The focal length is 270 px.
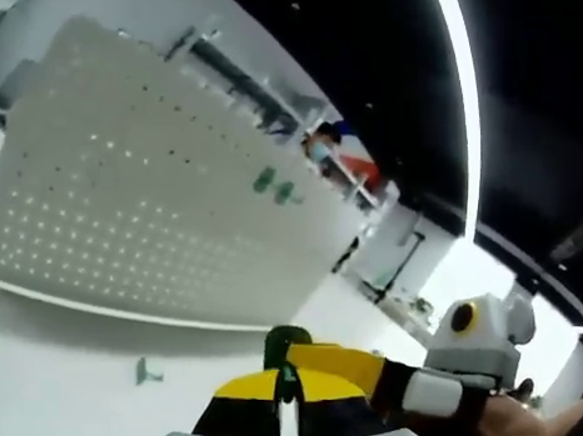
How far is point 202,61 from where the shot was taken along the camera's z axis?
224.9 centimetres

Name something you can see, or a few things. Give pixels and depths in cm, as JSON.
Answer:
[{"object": "small green hook", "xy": [280, 339], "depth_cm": 12.3}, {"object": "white pegboard plate", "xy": [118, 220], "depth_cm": 30.2}]

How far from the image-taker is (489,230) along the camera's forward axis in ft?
13.390

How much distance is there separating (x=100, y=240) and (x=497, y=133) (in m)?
3.480

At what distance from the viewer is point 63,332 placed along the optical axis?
241 mm

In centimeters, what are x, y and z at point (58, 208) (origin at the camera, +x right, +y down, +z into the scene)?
(-28.9, -2.2, 23.7)

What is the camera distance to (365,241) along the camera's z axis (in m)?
5.441

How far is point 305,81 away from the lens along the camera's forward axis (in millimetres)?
3202

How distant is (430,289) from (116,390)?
5.686 m

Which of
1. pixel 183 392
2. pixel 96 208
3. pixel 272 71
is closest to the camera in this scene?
pixel 96 208

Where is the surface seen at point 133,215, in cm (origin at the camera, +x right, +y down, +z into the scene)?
(-21.2, -0.8, 31.4)

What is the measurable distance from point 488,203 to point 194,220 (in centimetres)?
478.5

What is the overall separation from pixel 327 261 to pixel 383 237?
5078mm

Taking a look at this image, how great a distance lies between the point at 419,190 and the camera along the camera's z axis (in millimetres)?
4982

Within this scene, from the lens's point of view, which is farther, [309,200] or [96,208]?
[309,200]

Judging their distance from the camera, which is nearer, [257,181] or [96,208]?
[96,208]

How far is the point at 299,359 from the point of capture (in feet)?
0.374

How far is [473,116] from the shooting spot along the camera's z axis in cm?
188.3
